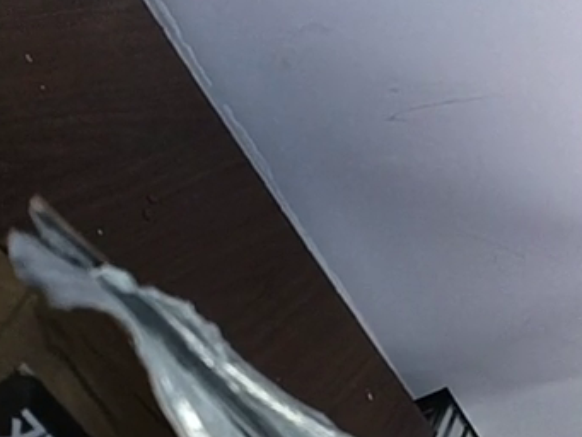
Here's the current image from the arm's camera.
**Please report the distance between the lens and the spot at (28, 306). Answer in cm.**
approximately 8.4 cm

**From the camera, how far is the spot at (408, 253)? Answer in cm.**
approximately 67.2 cm

**How far does the spot at (221, 84) lie from the point of view of this shot? Answer in cm.**
approximately 72.4 cm

**quick check: the spot at (267, 173) or the spot at (106, 221) closer to cam?**
the spot at (106, 221)

**How far away from the viewer does the spot at (224, 93) sit? Answer in cm.**
approximately 72.7 cm

**Determine the distance from the spot at (267, 173) to the spot at (224, 93). Answer in cm.**
approximately 11.9 cm

